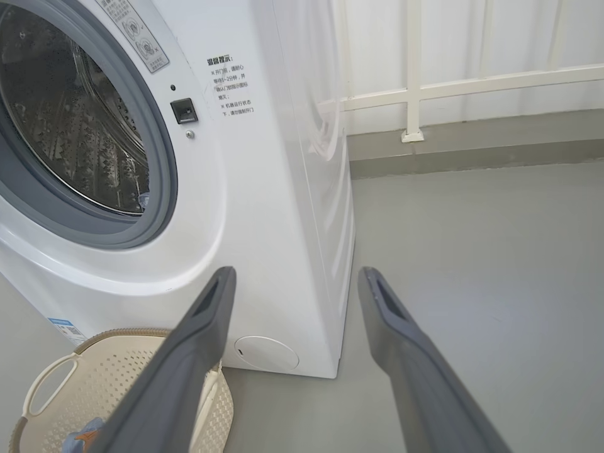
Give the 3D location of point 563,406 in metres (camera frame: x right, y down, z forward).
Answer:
(0.360, 0.248, 0.429)

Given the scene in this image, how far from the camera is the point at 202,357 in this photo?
0.074 metres

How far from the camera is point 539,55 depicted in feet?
2.973

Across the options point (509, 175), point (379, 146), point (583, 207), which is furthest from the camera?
point (379, 146)

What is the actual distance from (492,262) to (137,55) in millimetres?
717

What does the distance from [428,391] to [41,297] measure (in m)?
0.691

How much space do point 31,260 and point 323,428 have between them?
52.3 centimetres

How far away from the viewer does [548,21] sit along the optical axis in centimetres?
85.6

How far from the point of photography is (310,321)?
0.420 meters

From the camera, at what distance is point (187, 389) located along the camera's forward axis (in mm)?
64

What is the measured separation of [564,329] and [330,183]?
45.6 centimetres

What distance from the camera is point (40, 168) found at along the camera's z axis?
17.67 inches

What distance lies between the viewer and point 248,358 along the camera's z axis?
1.681 ft

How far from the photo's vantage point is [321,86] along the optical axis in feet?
1.361

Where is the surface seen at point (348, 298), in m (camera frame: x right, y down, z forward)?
(0.097, 0.149, 0.648)

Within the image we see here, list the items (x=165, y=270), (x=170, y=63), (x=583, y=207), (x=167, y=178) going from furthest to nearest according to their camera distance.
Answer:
(x=583, y=207) → (x=165, y=270) → (x=167, y=178) → (x=170, y=63)

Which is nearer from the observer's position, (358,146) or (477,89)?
(477,89)

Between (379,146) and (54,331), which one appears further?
(379,146)

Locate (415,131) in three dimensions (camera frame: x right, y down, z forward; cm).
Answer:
(37.6, -31.2, 104.5)

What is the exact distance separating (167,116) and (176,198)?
100mm

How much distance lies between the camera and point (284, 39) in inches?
10.84

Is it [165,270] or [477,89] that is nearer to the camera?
[165,270]

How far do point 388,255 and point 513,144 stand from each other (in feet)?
1.812
